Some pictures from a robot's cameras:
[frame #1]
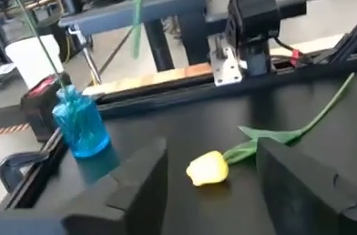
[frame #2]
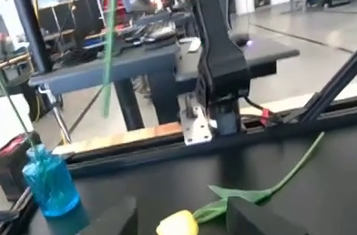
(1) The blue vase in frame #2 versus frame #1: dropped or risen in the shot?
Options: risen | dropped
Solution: dropped
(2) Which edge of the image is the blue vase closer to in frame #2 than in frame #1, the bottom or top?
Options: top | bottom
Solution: bottom
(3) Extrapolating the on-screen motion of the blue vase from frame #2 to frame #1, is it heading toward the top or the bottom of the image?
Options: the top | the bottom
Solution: the top
